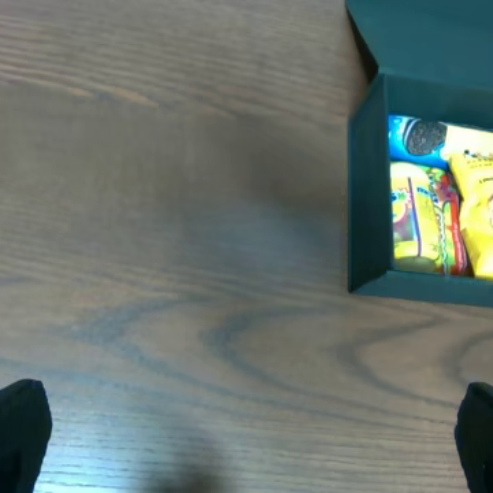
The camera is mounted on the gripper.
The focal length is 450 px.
### Suppose the image is cut down the middle and the two halves trade places. Would the matte black square cardboard box @ column 458, row 76 then sit in the left-hand half?
Yes

### Which side edge of the frame is the matte black square cardboard box @ column 458, row 76 closest to: left or right?
Right

